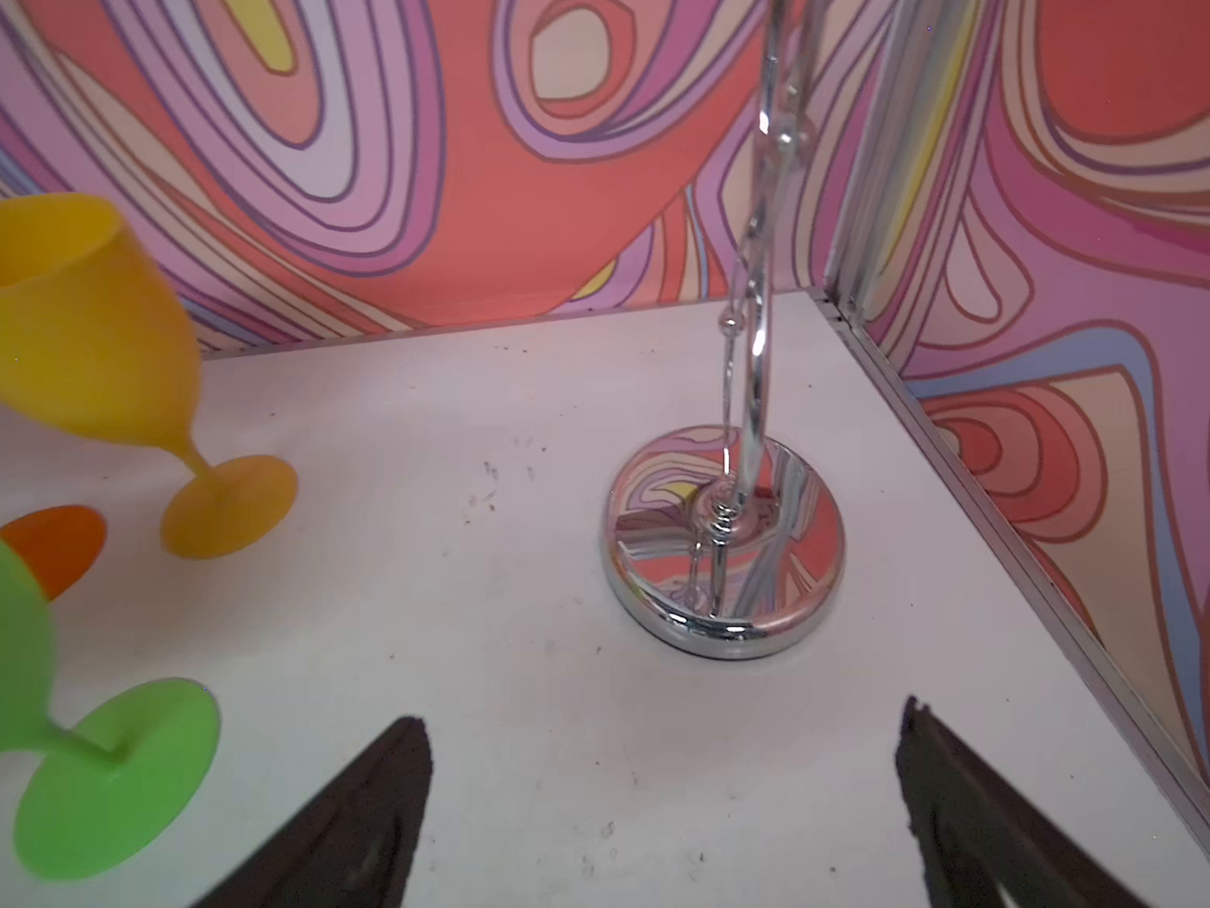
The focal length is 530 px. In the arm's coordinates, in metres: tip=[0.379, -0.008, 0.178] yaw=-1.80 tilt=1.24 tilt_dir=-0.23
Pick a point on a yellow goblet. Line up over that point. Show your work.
Yellow goblet: pixel (61, 322)
Going straight down, the gripper lands at: (644, 884)
Gap right in the picture ≈ -0.230 m
Gap up in the picture ≈ 0.149 m
Picture right, in the arm's axes = (cos(yaw), sin(yaw)) = (cos(-1.80), sin(-1.80)) = (-0.227, -0.974)
Picture up, in the arm's axes = (-sin(yaw), cos(yaw)) = (0.974, -0.227)
Move = gap right · picture right + gap up · picture up = -0.230 · (-0.227, -0.974) + 0.149 · (0.974, -0.227) = (0.197, 0.190) m
Target = tip + move = (0.379, -0.008) + (0.197, 0.190) = (0.576, 0.182) m
Length of the move = √(0.197² + 0.190²) = 0.274 m
Lined up before the move (within 0.02 m)? 0.274 ≥ 0.02, so no
